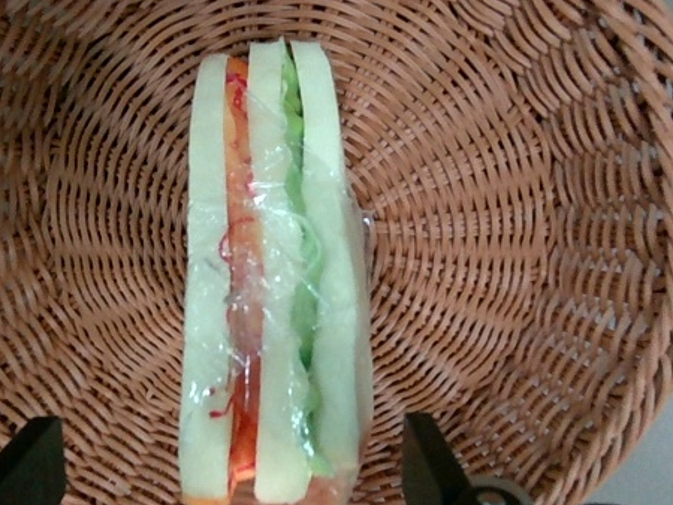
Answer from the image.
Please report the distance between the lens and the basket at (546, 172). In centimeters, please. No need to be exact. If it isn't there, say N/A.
23
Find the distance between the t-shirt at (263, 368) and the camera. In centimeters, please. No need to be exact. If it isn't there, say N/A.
N/A
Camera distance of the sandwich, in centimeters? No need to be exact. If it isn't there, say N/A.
15
